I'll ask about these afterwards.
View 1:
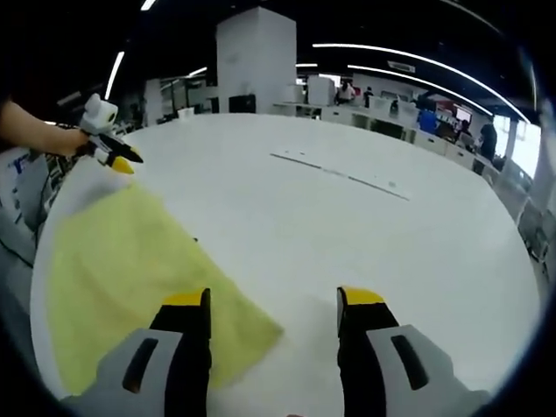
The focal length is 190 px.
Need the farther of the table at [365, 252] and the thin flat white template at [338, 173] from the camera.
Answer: thin flat white template
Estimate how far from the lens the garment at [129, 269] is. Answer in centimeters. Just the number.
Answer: 14
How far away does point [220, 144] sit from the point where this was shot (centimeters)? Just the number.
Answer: 48
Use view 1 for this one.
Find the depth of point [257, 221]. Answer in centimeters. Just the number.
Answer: 21
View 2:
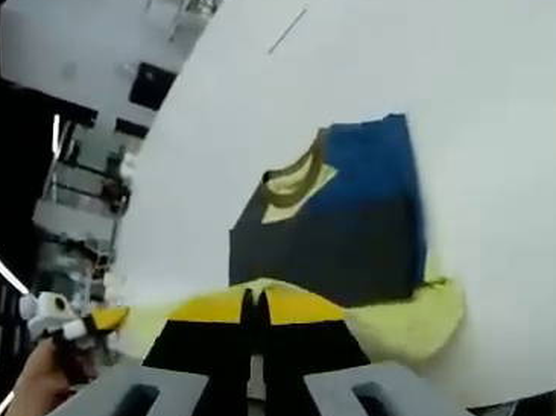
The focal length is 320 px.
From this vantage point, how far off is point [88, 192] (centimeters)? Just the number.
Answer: 627
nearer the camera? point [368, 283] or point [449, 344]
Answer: point [449, 344]
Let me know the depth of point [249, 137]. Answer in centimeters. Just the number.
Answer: 55
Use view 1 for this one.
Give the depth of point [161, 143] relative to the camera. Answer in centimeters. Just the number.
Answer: 57
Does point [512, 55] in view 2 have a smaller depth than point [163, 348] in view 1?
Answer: no
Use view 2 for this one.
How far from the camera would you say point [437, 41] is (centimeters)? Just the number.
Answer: 25
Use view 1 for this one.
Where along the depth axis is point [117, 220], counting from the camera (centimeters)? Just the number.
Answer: 19
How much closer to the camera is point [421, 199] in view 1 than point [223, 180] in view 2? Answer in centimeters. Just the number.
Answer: 36
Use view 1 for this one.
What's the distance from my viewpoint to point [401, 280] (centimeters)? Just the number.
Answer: 14
